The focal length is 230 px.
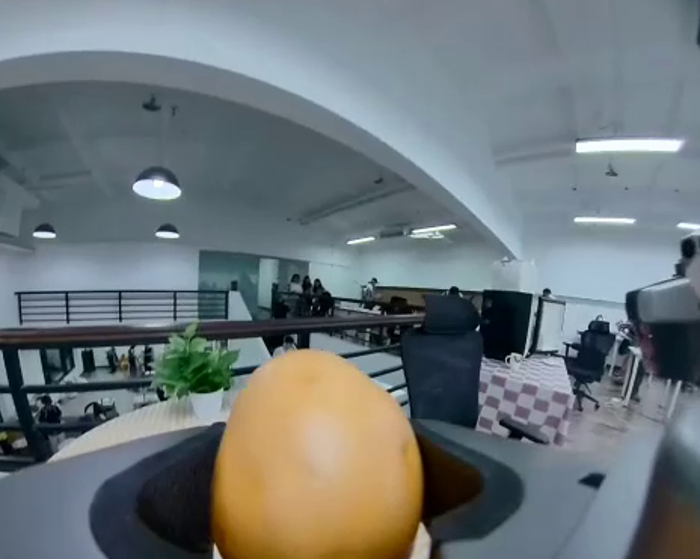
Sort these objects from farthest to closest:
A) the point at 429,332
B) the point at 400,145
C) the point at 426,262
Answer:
the point at 426,262
the point at 400,145
the point at 429,332

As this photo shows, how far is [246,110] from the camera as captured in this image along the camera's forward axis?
2.54 meters

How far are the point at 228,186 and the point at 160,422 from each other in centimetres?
527.8

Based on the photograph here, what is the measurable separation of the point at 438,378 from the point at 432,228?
5.64 metres

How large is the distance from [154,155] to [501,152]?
577.4cm

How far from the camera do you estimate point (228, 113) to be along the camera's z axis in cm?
251.9

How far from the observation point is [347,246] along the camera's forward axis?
758.4 cm

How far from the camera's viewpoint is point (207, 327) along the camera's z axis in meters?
0.82

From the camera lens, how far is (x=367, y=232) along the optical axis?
7.13m

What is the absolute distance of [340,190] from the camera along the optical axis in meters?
5.15

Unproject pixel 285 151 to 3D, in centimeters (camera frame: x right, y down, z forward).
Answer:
(-101.8, -221.4, 358.5)

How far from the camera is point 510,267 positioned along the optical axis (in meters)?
1.50

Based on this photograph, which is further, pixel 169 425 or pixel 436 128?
pixel 436 128

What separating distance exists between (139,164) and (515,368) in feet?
19.30

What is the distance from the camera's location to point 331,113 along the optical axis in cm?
118.2

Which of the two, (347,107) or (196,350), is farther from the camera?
(347,107)

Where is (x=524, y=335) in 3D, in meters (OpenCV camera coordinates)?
(1.192, 0.336, 1.358)

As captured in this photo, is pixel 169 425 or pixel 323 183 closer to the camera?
pixel 169 425

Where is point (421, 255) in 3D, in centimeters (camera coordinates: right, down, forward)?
(209.4, -72.4, 669.6)

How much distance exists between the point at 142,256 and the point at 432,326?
21.698ft

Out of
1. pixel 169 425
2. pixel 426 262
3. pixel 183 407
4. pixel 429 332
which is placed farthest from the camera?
pixel 426 262

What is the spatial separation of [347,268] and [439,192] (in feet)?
18.51

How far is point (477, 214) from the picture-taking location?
2.64 meters
